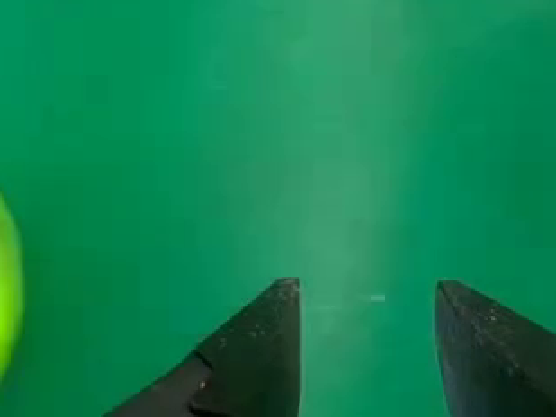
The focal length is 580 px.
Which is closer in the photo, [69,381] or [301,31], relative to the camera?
[69,381]

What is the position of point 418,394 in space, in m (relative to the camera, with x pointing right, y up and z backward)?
(0.080, -0.105, -0.325)

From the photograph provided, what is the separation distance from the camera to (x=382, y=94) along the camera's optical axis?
14.00 inches

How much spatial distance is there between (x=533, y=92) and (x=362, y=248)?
161 millimetres

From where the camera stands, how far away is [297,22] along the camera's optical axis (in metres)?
0.356

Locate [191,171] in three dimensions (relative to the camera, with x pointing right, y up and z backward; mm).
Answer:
(-47, 21, -329)

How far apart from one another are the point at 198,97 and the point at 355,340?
16.4cm

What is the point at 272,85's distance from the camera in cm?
34.6

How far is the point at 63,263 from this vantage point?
310 mm

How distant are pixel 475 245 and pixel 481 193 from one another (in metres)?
0.033

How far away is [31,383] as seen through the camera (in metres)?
0.297

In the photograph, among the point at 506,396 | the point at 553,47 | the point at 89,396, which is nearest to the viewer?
the point at 506,396

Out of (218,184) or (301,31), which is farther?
(301,31)

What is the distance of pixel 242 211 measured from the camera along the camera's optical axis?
1.080 ft

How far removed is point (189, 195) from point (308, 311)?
9.2cm

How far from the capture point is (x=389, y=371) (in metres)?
0.325

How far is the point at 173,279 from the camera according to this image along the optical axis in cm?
31.7

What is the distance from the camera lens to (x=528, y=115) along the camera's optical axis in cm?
36.9

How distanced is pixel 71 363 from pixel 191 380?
258mm

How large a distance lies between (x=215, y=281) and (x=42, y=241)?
0.091m

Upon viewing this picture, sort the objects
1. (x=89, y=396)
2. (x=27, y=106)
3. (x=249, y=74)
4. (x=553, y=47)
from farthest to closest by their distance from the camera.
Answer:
(x=553, y=47)
(x=249, y=74)
(x=27, y=106)
(x=89, y=396)

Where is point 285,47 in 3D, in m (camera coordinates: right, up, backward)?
(0.005, 0.097, -0.352)
